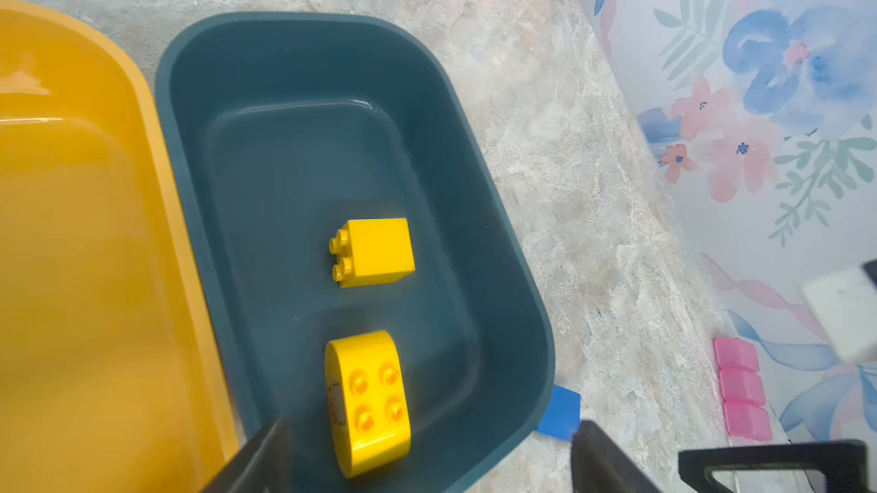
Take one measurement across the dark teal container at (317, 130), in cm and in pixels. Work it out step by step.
Actual size: about 16.3 cm
Edge pixels: (211, 316), (499, 198)
Size in pixels = sqrt((499 - 211)^2 + (316 - 198)^2) = 311 px
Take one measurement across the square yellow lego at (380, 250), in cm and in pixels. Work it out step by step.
Actual size: about 4.7 cm
Edge pixels: (334, 255), (411, 247)
Size in pixels = sqrt((411 - 334)^2 + (255 - 247)^2) = 77 px
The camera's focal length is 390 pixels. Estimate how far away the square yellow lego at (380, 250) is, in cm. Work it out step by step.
Distance = focal length * actual size / size in pixels = 390 * 4.7 / 77 = 23.8 cm
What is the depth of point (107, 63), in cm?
17.2
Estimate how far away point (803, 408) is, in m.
0.453
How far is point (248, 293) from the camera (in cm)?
22.0
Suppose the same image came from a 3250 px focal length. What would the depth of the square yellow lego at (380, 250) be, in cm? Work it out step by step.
Distance = focal length * actual size / size in pixels = 3250 * 4.7 / 77 = 198.4 cm
